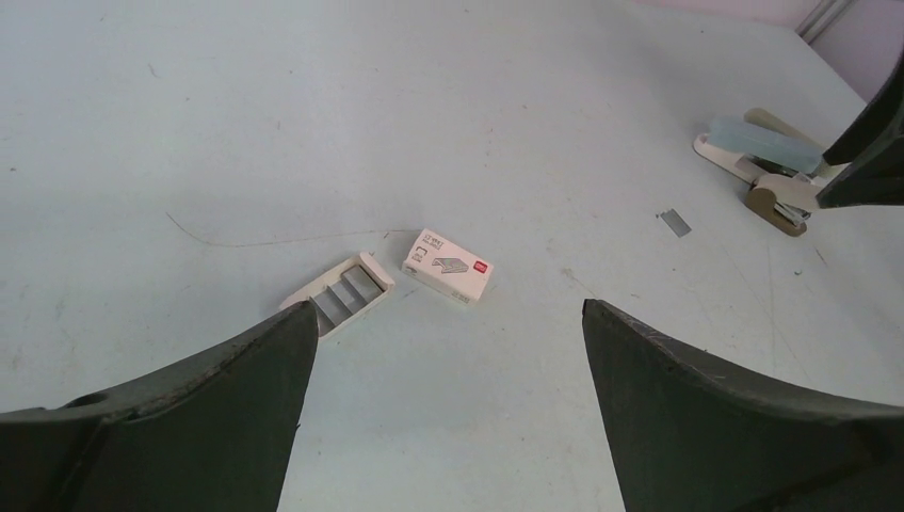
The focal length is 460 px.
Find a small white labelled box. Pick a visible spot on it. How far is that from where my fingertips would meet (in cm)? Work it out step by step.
Where the fingertips would meet: pixel (449, 312), depth ≈ 14.9 cm
Small white labelled box: pixel (450, 269), depth ≈ 29.8 cm
Ahead = object depth - fingertip depth = 29.8 - 14.9 = 14.9 cm
Right of the fingertips ≈ -0.1 cm
Down from the fingertips ≈ -1.0 cm
Straight-line distance = sqrt(ahead^2 + right^2 + down^2) = sqrt(14.9^2 + (-0.1)^2 + (-1.0)^2) = 14.9 cm
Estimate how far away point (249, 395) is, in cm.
10.1
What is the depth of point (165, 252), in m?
0.275
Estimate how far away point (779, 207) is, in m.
0.433
